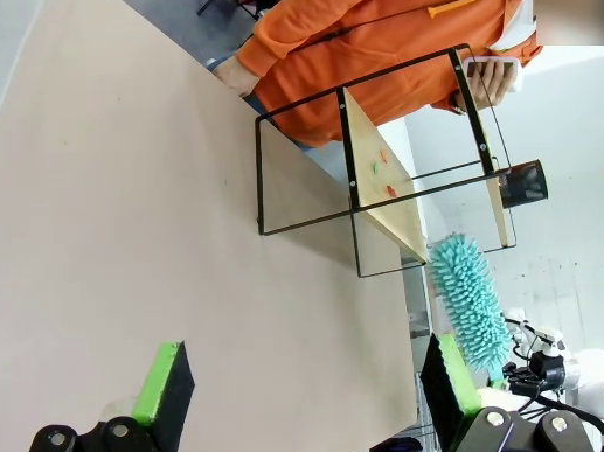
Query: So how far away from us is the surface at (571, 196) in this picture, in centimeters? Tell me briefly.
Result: In camera coordinates, the surface at (571, 196) has a depth of 328.8 cm.
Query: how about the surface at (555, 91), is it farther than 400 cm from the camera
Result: Nope
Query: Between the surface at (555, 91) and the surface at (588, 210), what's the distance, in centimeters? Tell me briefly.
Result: Measured in 3D, the distance from the surface at (555, 91) to the surface at (588, 210) is 131.2 cm.
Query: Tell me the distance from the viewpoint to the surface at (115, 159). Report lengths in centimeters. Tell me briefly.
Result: The camera is separated from the surface at (115, 159) by 40.0 cm.
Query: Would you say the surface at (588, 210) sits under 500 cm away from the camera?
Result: Yep
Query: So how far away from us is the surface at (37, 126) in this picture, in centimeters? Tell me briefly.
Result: The range from the camera to the surface at (37, 126) is 32.0 cm.
